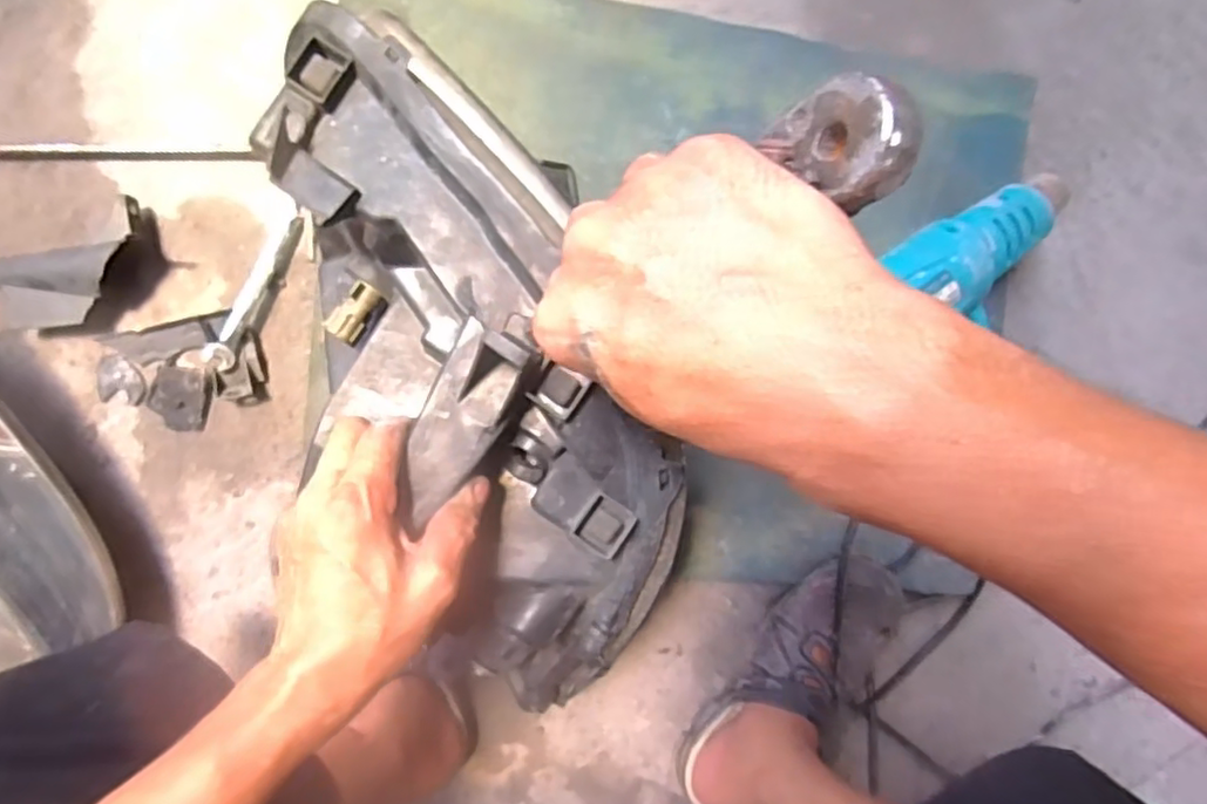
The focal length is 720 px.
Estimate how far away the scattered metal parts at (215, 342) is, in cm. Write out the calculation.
Edge pixels: (96, 377), (302, 233)
Physical size ≈ 20.4 cm
Size in the image = sqrt((302 - 96)^2 + (377 - 233)^2) = 251 px
Distance = focal length * physical size / size in the image = 720 * 20.4 / 251 = 58.5 cm
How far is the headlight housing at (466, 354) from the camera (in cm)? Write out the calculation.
Edge pixels: (305, 10), (604, 670)
Physical size ≈ 39.1 cm
Size in the image = sqrt((604 - 305)^2 + (670 - 10)^2) = 725 px
Distance = focal length * physical size / size in the image = 720 * 39.1 / 725 = 38.8 cm
